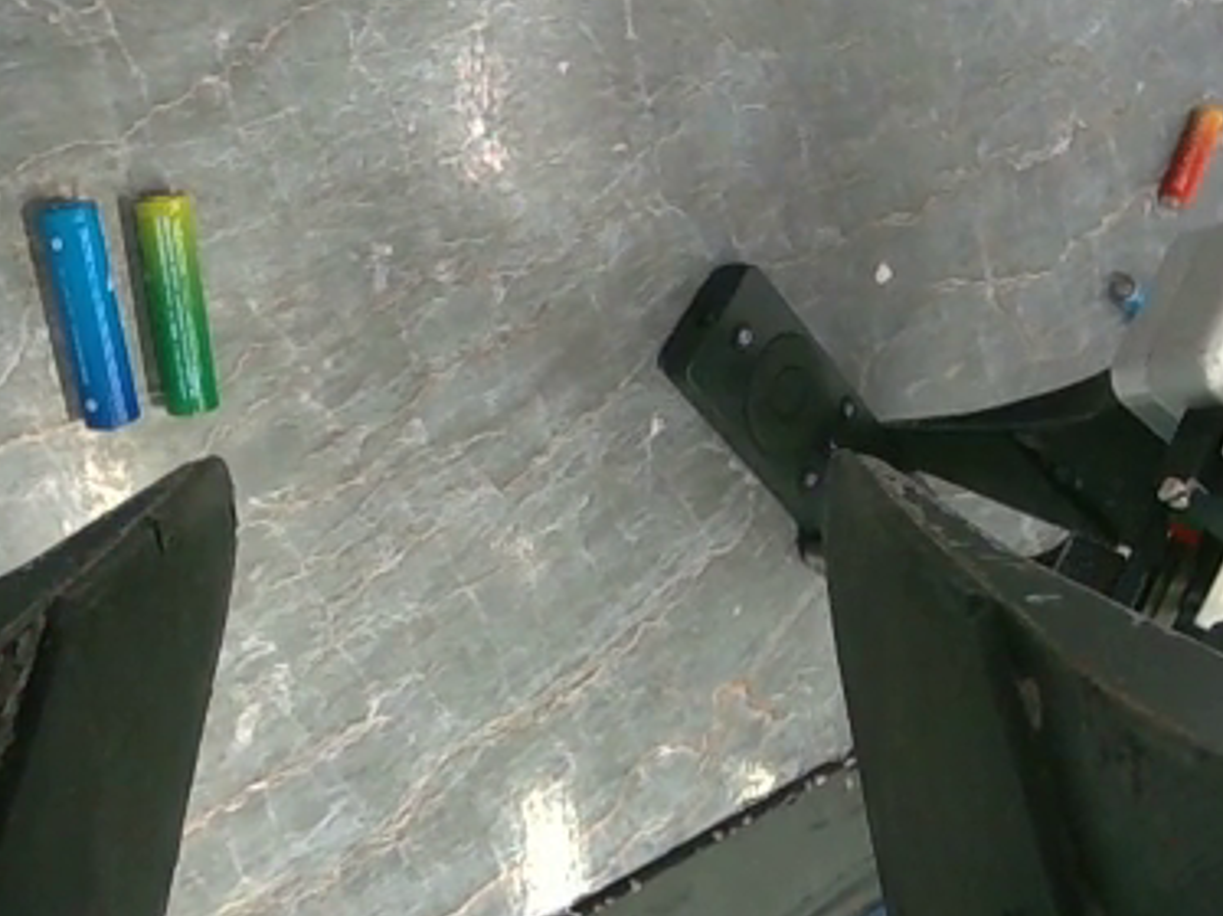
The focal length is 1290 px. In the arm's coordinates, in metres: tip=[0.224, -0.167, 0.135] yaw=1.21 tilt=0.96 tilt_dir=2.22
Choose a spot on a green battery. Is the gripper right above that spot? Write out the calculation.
Green battery: at (178, 322)
Spot straight below the gripper: (144, 370)
Error right in the picture ≈ 0.005 m
Error up in the picture ≈ 0.009 m
Picture right, in the arm's axes = (cos(yaw), sin(yaw)) = (cos(1.21), sin(1.21)) = (0.353, 0.936)
Picture up, in the arm's axes = (-sin(yaw), cos(yaw)) = (-0.936, 0.353)
Move = error right · picture right + error up · picture up = 0.005 · (0.353, 0.936) + 0.009 · (-0.936, 0.353) = (-0.007, 0.008) m
Target = tip + move = (0.224, -0.167) + (-0.007, 0.008) = (0.217, -0.159) m
Length of the move = √((-0.007)² + 0.008²) = 0.011 m
Lined up (within 0.02 m)? 0.011 < 0.02, so yes
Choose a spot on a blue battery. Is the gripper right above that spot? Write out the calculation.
Blue battery: at (70, 224)
Spot straight below the gripper: (144, 370)
Error right in the picture ≈ -0.015 m
Error up in the picture ≈ 0.029 m
Picture right, in the arm's axes = (cos(yaw), sin(yaw)) = (cos(1.21), sin(1.21)) = (0.353, 0.936)
Picture up, in the arm's axes = (-sin(yaw), cos(yaw)) = (-0.936, 0.353)
Move = error right · picture right + error up · picture up = -0.015 · (0.353, 0.936) + 0.029 · (-0.936, 0.353) = (-0.032, -0.004) m
Target = tip + move = (0.224, -0.167) + (-0.032, -0.004) = (0.192, -0.171) m
Length of the move = √((-0.032)² + (-0.004)²) = 0.032 m
Lined up (within 0.02 m)? 0.032 ≥ 0.02, so no
